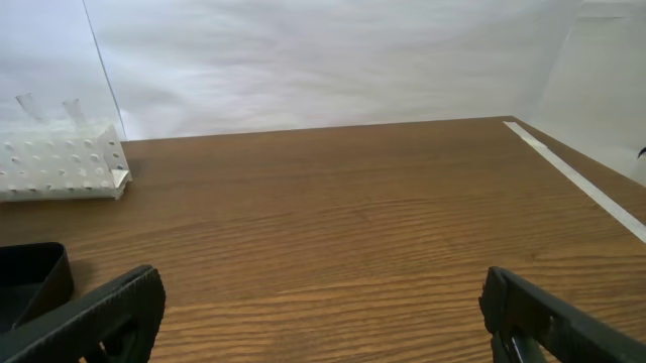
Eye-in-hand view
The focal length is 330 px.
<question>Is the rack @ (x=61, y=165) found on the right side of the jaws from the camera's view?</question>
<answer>nope</answer>
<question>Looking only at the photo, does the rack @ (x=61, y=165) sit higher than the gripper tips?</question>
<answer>yep</answer>
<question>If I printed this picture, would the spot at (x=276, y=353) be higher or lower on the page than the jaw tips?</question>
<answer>lower</answer>
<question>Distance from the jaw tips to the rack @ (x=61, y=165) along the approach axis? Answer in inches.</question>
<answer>10.2</answer>
